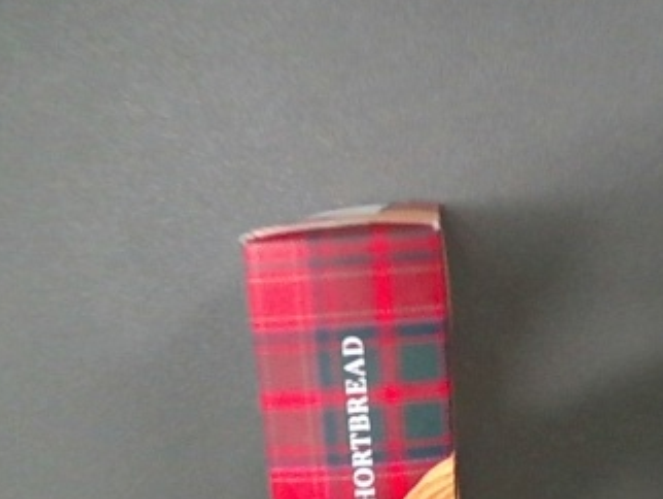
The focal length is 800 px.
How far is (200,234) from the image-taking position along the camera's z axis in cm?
26.7

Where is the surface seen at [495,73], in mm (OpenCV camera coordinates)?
(52, -55, 250)

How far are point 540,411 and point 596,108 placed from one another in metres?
0.100

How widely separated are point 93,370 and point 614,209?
0.589 feet

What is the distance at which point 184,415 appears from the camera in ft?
0.895

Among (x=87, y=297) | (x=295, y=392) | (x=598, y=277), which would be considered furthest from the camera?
(x=87, y=297)

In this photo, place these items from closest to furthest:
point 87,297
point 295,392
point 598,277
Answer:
1. point 295,392
2. point 598,277
3. point 87,297

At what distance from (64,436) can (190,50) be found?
0.441 ft

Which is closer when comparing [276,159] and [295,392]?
[295,392]

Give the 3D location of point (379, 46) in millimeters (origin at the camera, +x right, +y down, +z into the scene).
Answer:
(16, -63, 254)

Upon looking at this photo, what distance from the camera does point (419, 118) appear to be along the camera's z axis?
0.836ft

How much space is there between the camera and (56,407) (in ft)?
0.913

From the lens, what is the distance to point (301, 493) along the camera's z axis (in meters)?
0.163

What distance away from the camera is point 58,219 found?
10.71 inches

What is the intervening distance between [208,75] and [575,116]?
0.380 ft

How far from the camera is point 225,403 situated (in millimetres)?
271

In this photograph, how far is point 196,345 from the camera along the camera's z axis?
27.0cm

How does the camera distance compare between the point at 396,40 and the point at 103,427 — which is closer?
the point at 396,40

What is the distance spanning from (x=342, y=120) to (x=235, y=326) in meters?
0.076

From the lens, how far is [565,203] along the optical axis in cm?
25.1

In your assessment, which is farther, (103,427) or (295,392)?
(103,427)

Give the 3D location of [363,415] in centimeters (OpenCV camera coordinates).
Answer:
(0.7, 3.4, 16.0)

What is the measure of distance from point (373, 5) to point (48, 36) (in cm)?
10.2
